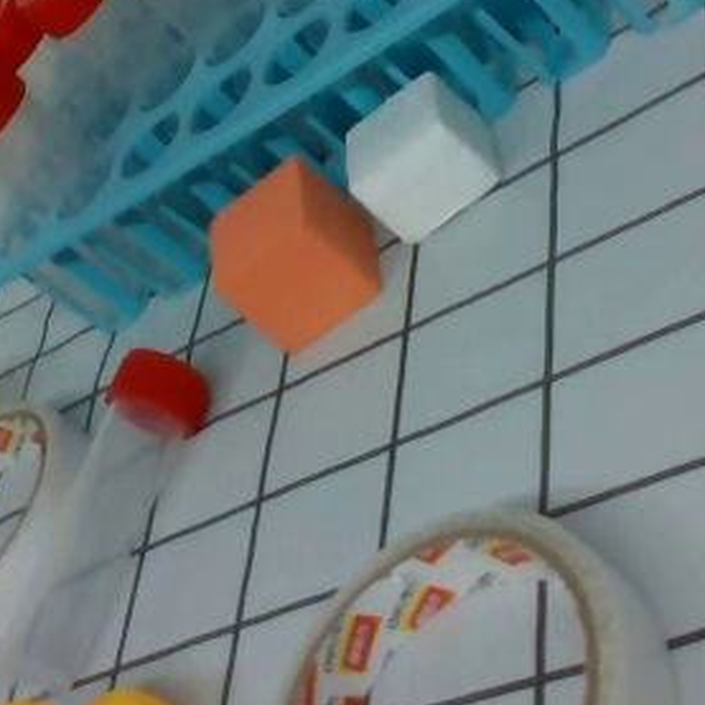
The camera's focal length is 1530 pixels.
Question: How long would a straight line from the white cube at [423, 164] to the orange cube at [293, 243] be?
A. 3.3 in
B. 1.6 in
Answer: B

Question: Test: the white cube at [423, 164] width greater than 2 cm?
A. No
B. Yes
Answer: B

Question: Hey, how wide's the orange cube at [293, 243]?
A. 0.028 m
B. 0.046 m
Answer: B

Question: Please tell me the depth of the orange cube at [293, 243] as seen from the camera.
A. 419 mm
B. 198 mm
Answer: A

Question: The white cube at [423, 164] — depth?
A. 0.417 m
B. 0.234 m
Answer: A

